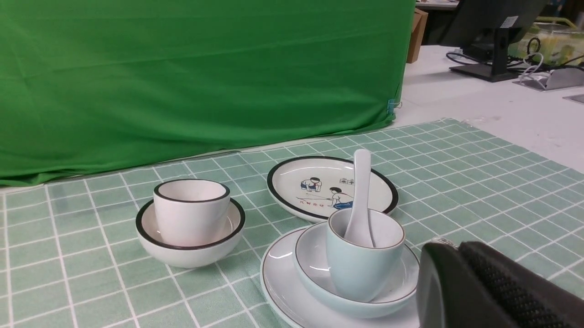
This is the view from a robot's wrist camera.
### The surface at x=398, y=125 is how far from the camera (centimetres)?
92.6 centimetres from the camera.

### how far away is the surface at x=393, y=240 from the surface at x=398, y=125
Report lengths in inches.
It's about 22.4 inches.

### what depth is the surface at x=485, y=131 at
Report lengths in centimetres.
About 94.1 centimetres.

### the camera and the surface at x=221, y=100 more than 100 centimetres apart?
no

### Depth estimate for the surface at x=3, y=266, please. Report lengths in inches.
Somewhere near 16.6 inches.

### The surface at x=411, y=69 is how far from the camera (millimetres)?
1427 millimetres or so.

